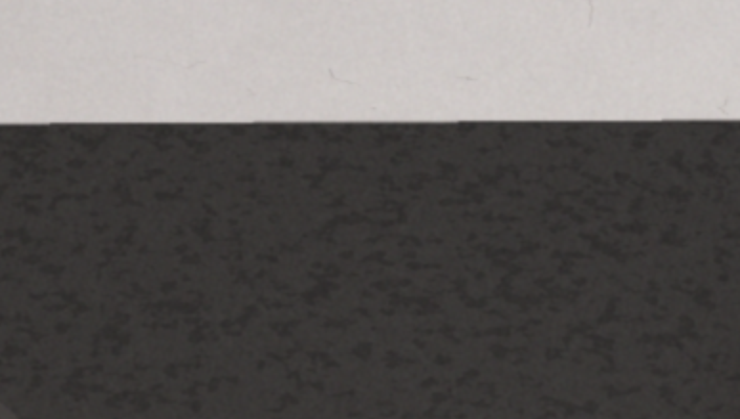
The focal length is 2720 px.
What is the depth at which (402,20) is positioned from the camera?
59.2 centimetres

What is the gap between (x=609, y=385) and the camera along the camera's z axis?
478mm

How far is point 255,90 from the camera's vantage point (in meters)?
0.56

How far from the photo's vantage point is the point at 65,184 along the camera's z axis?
0.53 meters

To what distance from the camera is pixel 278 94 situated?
1.848ft

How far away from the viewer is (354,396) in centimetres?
47.3

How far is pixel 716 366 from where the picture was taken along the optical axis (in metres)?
0.48
